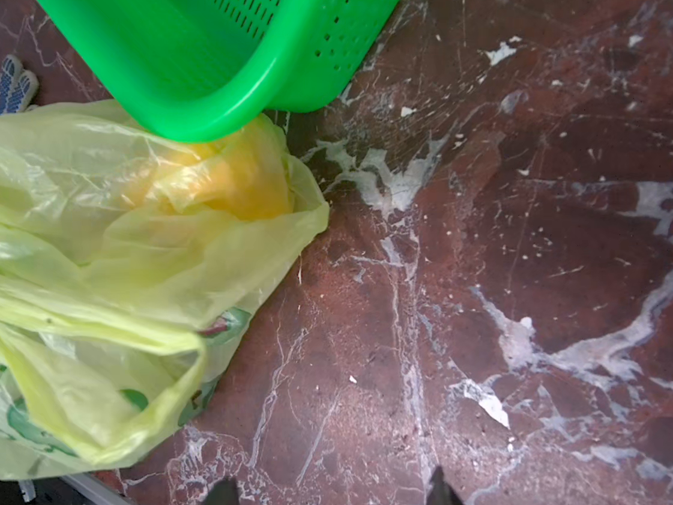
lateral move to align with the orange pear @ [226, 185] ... 0.052 m left
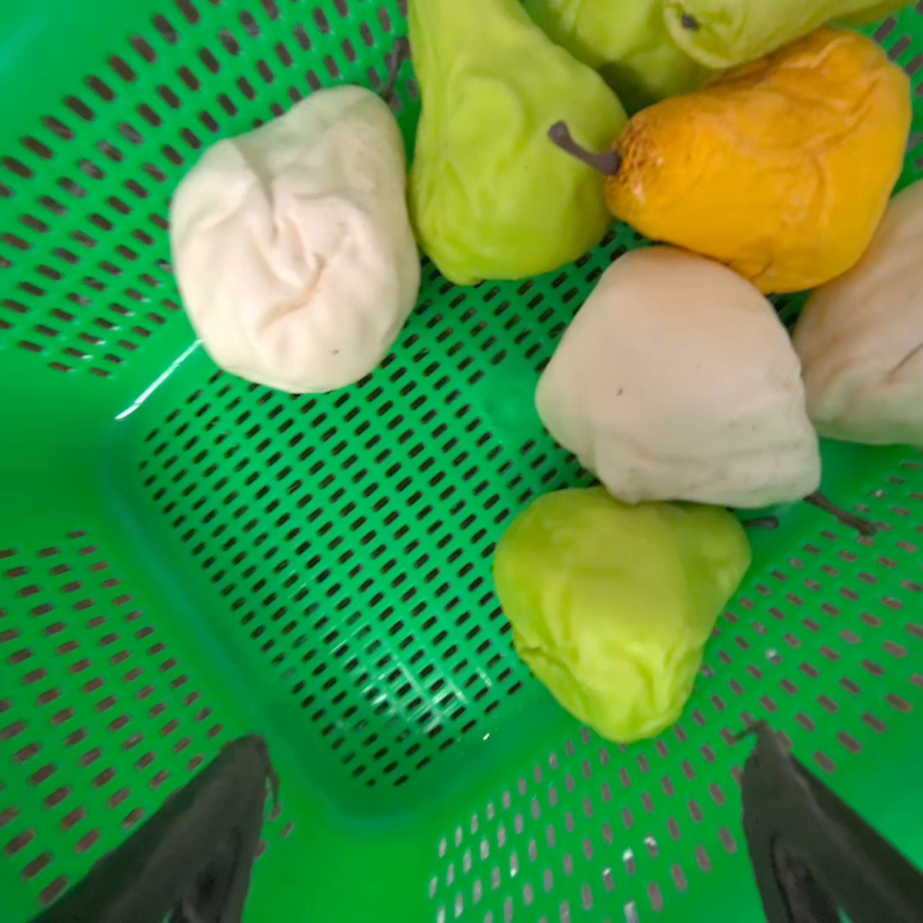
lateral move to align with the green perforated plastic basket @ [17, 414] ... 0.167 m left
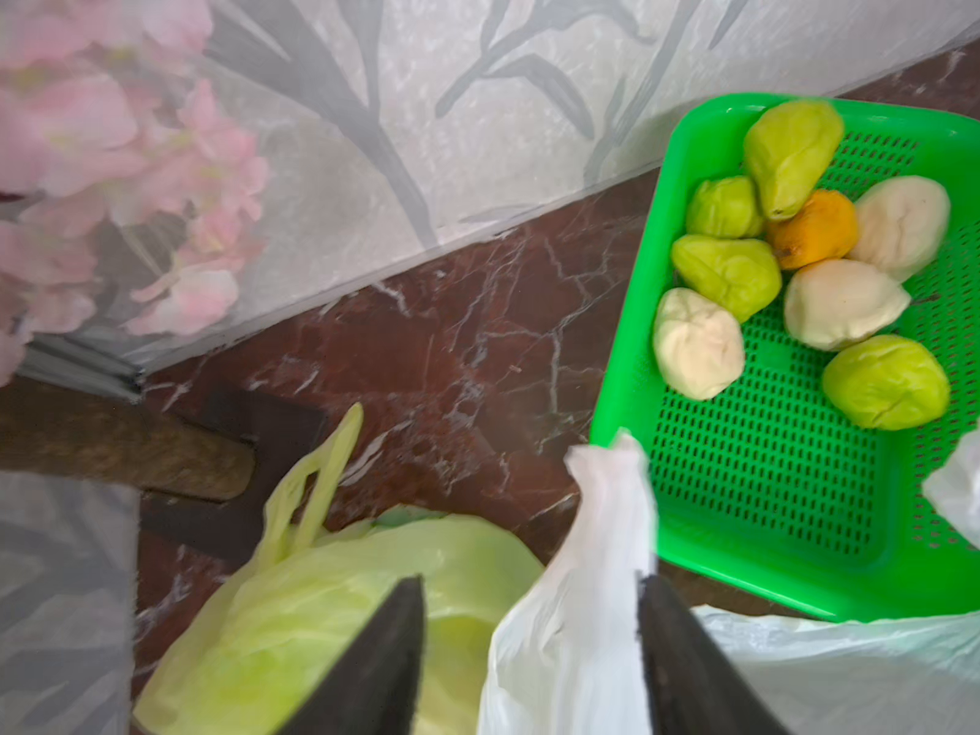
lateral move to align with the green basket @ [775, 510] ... 0.198 m right
